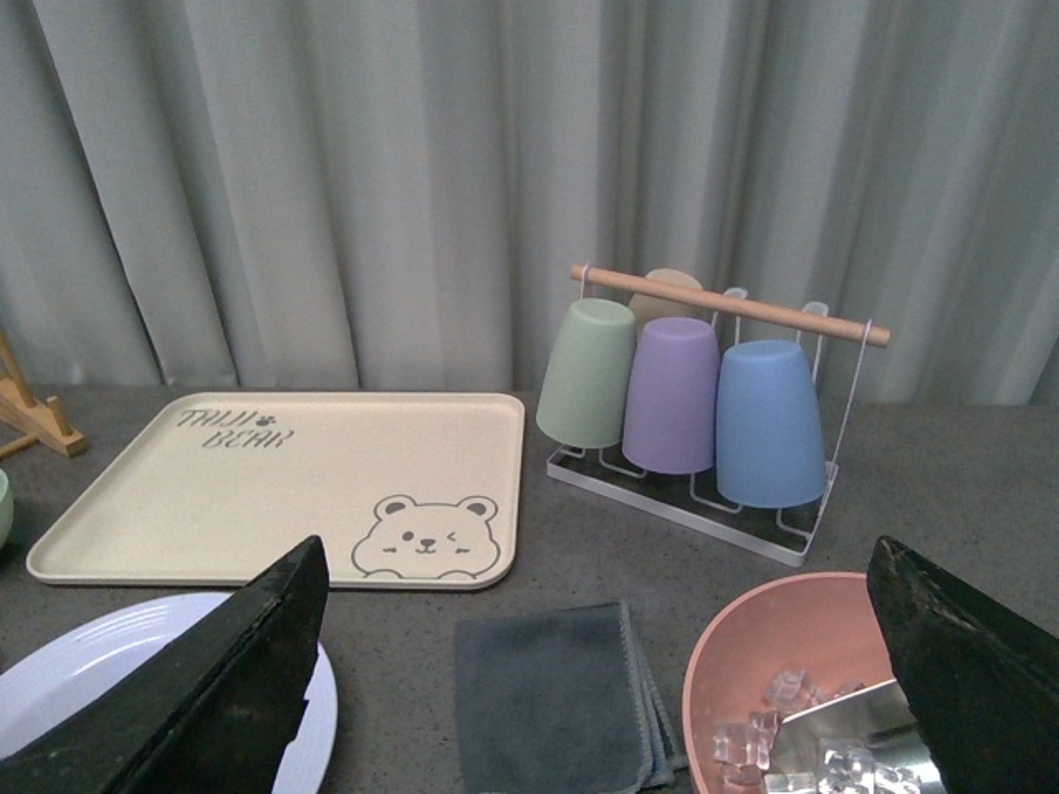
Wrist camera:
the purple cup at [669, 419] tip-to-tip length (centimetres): 12
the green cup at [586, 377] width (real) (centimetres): 7
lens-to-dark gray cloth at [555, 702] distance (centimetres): 40
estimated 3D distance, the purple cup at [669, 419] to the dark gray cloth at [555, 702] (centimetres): 22
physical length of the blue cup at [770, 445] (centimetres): 12
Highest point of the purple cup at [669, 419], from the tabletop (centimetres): 17
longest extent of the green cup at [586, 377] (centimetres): 12
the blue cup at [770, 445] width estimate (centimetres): 7
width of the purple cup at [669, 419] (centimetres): 7
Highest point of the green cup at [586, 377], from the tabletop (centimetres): 17
